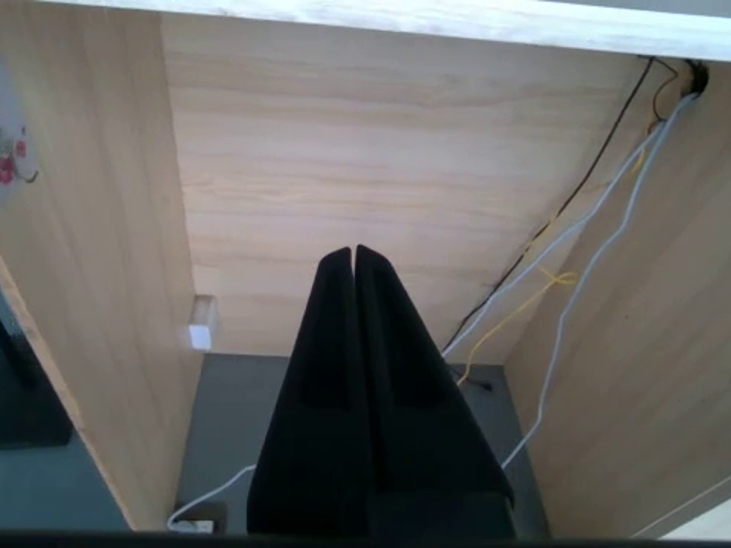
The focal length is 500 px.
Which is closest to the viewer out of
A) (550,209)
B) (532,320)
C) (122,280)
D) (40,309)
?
(40,309)

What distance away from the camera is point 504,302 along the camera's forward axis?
108.1 cm

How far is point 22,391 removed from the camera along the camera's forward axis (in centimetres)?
91.6

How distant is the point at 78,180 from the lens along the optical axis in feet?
1.412

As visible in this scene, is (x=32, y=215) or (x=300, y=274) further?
(x=300, y=274)

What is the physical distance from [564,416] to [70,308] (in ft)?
2.845

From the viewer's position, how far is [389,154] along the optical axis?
81.5cm

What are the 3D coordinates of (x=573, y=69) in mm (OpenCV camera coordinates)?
(287, -287, 751)

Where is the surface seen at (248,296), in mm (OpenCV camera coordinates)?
(-243, 48, 1004)

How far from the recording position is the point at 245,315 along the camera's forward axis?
3.426ft

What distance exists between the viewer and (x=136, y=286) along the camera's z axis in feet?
2.000

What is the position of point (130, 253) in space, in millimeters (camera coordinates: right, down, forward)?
(-284, -23, 576)

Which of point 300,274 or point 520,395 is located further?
point 520,395

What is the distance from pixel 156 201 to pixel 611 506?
84.2 centimetres

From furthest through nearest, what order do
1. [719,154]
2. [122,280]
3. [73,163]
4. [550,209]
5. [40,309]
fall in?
[550,209] → [719,154] → [122,280] → [73,163] → [40,309]

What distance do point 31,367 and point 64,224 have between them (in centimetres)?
74.2

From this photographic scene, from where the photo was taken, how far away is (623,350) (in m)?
0.843

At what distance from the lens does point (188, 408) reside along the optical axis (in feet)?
3.143

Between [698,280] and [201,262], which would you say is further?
[201,262]

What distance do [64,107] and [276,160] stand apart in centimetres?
41.4

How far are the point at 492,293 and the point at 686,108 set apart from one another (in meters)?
0.450

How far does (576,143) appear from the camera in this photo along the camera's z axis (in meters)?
0.833

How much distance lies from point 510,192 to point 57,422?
930 mm
